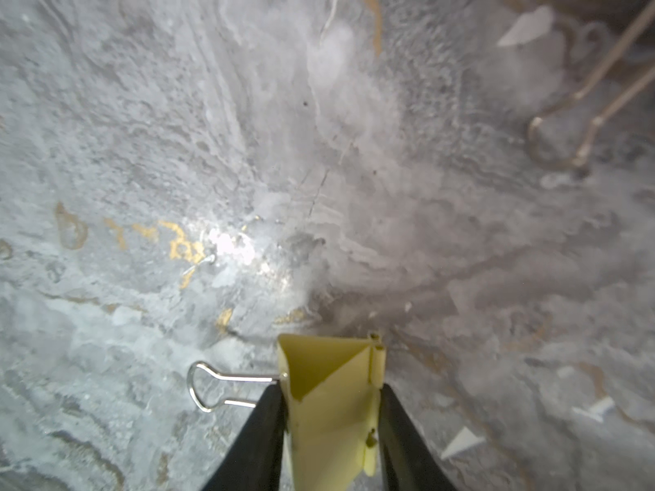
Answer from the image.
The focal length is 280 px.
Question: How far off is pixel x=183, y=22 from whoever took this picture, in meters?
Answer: 0.076 meters

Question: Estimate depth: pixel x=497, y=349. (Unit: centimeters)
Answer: 9.4 centimeters

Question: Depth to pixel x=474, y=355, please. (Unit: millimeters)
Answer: 96 millimeters

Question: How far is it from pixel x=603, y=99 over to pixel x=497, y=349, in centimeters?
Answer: 7.4 centimeters

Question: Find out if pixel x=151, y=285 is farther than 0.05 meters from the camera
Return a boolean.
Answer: true

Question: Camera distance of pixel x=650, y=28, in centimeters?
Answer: 6.5 centimeters

